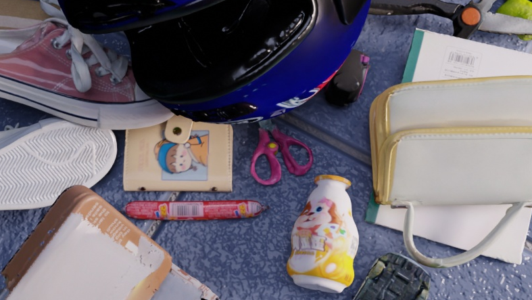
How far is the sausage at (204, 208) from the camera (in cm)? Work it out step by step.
Edges: (124, 210), (266, 209)
Actual size ≈ 14.6 cm
Apparent size = √((266 - 124)² + (210 - 209)²) = 142 px
Focal length ≈ 620 px
Depth = focal length · actual size / apparent size = 620 · 14.6 / 142 = 63.7 cm
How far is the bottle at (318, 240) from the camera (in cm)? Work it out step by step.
Edges: (335, 175), (317, 290)
Actual size ≈ 11.2 cm
Apparent size = √((335 - 317)² + (290 - 175)²) = 116 px
Depth = focal length · actual size / apparent size = 620 · 11.2 / 116 = 59.9 cm
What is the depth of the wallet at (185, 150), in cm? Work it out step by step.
Edges: (124, 153), (233, 153)
Actual size ≈ 11.6 cm
Apparent size = 233 - 124 = 109 px
Depth = focal length · actual size / apparent size = 620 · 11.6 / 109 = 66.0 cm
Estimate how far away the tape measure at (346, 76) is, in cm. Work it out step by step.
Edges: (367, 55), (332, 104)
Actual size ≈ 6.3 cm
Apparent size = √((367 - 332)² + (104 - 55)²) = 60 px
Depth = focal length · actual size / apparent size = 620 · 6.3 / 60 = 65.1 cm
